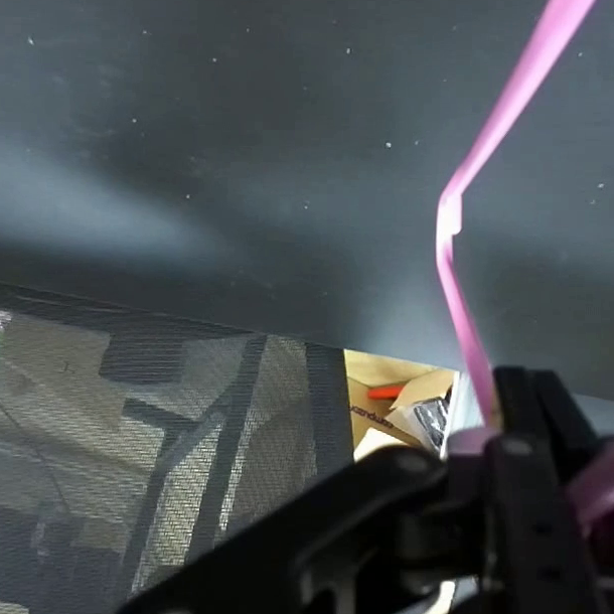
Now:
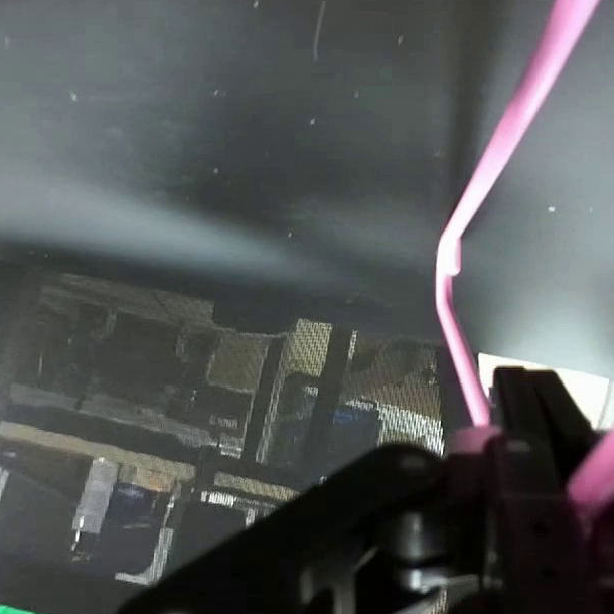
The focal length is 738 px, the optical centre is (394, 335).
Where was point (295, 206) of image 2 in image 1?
[197, 160]
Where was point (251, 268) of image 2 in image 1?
[152, 246]
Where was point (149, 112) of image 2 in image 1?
[91, 56]
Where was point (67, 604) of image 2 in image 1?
out of view
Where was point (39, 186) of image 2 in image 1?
out of view
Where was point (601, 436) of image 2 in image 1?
on the gripper
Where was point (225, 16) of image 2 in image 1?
out of view
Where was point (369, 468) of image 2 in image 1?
on the gripper
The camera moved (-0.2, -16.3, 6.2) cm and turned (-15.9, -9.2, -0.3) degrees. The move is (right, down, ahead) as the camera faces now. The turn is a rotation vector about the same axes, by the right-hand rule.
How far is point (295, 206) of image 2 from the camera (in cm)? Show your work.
In image 1: (197, 160)
Lens distortion: small
Without the rotation = (197, 160) rotated by (15.9, 9.2, 0.3) degrees = (307, -70)
Parallax in y = -70 - 206 = -276 px
Pixels from centre = -70 - 335 = -405 px
Depth = (focal length × move down - pixels from centre × move ahead) / parallax = (738 × (-16.3) - (-405) × 6.2) / (-276) = (-12029.4 - (-2511)) / (-276) = -9518.4 / (-276) = 34.5 cm
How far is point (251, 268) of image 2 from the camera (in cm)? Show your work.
In image 1: (152, 246)
Lens distortion: small
Without the rotation = (152, 246) rotated by (15.9, 9.2, 0.3) degrees = (266, 32)
Parallax in y = 32 - 268 = -236 px
Pixels from centre = 32 - 335 = -303 px
Depth = (focal length × move down - pixels from centre × move ahead) / parallax = (738 × (-16.3) - (-303) × 6.2) / (-236) = (-12029.4 - (-1878.6)) / (-236) = -10150.8 / (-236) = 43.0 cm
